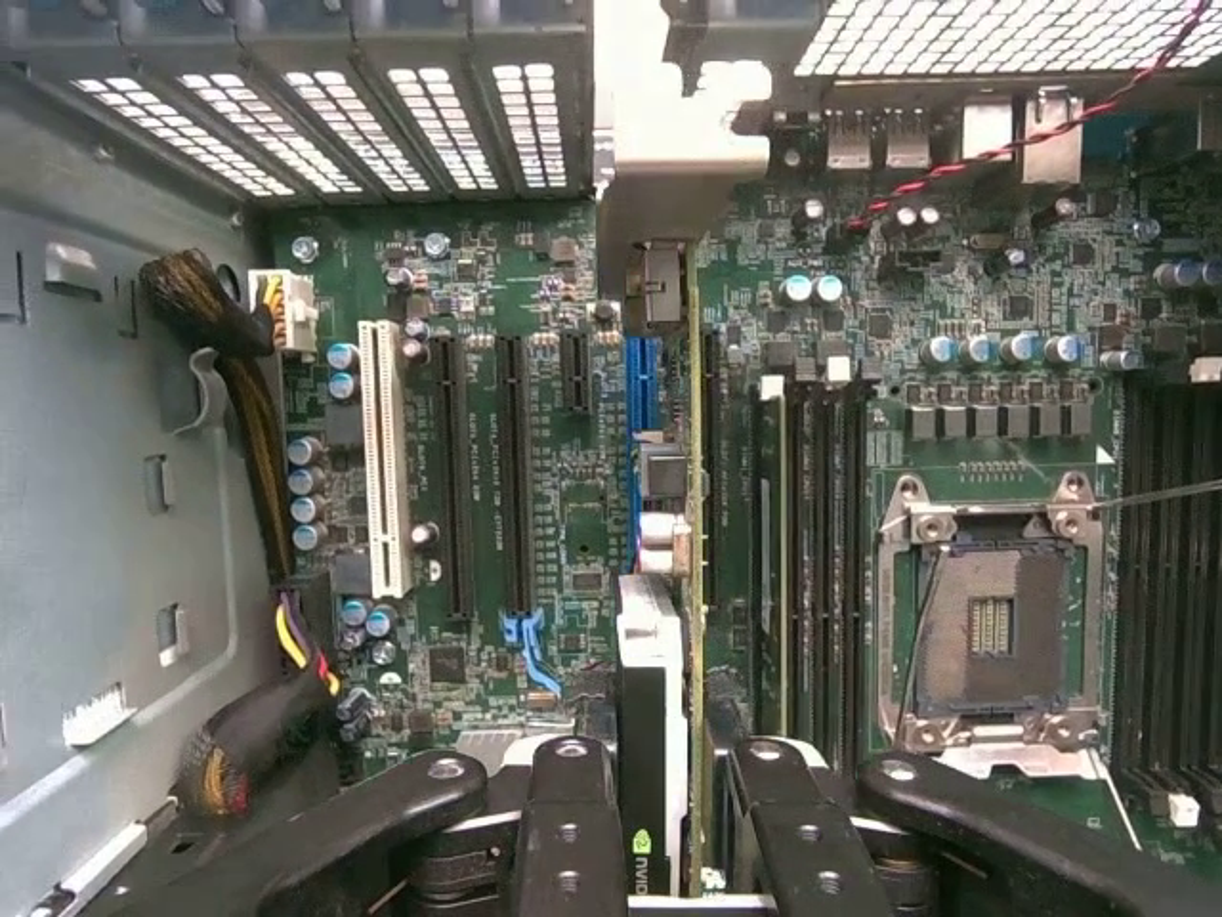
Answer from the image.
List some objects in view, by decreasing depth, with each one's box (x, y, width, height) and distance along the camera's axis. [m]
- green computer motherboard: [273, 164, 949, 711], 0.240 m
- red twisted wire: [848, 0, 363, 231], 0.214 m
- black cable bundle: [174, 667, 160, 149], 0.184 m
- black cable bundle: [139, 250, 153, 333], 0.171 m

